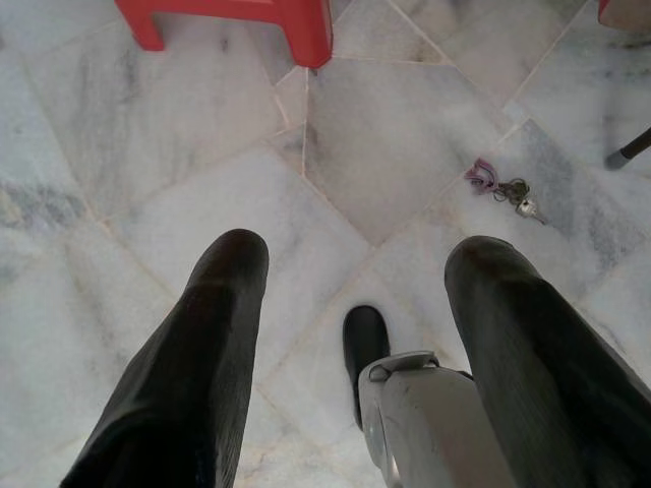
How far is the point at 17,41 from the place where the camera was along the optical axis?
738 millimetres

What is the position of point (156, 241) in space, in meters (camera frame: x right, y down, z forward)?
(-0.283, -0.001, 0.692)

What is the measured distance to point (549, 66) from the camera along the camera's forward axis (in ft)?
2.240

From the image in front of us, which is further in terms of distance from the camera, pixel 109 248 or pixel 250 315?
pixel 109 248

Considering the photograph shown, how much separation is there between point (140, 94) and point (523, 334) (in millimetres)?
786

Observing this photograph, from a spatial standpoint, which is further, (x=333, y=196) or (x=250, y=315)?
(x=333, y=196)

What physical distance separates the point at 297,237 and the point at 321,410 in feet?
0.912

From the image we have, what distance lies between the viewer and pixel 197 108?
70.7 centimetres

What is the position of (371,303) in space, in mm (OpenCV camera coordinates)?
(74, 98, 659)

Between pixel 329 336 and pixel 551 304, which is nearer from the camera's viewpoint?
pixel 551 304

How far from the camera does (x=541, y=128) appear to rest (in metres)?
0.674

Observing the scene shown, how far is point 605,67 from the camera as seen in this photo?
2.225ft

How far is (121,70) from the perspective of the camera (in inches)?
28.42

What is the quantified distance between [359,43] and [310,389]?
22.94 inches

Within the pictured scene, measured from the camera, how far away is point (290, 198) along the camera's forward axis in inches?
26.87

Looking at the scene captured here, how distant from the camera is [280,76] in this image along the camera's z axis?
70.3cm

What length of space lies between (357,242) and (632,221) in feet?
1.456
